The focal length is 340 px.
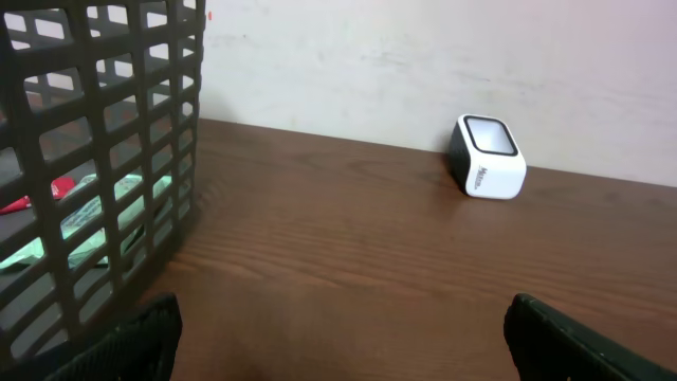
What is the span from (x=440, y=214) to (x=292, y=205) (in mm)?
194

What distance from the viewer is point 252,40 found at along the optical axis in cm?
54.0

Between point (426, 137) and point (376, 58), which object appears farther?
point (426, 137)

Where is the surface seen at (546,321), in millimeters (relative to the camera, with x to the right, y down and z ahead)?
(47, 30, 78)

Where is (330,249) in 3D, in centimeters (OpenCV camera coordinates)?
(-1.1, 6.1, 36.1)

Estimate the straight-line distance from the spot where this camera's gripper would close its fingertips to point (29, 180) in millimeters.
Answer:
123

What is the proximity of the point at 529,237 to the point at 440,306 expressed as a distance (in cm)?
19.9

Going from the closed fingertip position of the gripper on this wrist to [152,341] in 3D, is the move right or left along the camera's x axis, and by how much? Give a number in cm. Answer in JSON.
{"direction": "left", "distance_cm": 4.6}

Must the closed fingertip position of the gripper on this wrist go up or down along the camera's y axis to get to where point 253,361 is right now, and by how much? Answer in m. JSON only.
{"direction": "down", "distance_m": 0.089}

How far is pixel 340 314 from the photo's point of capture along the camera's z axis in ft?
0.958

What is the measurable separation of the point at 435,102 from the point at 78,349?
1.942 ft

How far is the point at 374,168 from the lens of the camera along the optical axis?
53.5 centimetres

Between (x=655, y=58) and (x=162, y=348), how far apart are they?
30.09 inches

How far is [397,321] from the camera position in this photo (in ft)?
0.971

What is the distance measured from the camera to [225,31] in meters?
0.533

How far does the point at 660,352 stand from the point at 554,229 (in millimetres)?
184

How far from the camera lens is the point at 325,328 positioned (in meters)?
0.278

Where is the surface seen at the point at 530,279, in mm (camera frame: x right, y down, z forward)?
(205, 96, 369)

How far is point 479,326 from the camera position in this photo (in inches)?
11.99

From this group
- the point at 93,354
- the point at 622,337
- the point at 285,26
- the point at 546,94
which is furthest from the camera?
the point at 546,94

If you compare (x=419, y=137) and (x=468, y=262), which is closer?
(x=468, y=262)

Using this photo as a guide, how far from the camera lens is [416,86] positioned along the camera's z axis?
1.881 ft

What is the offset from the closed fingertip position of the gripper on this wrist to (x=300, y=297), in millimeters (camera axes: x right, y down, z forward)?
(-34, 60, 205)

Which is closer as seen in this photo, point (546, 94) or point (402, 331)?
point (402, 331)

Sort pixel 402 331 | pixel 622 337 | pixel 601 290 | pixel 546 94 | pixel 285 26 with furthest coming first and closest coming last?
pixel 546 94
pixel 285 26
pixel 601 290
pixel 622 337
pixel 402 331

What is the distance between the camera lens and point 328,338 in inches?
10.68

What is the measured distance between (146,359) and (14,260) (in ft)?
0.756
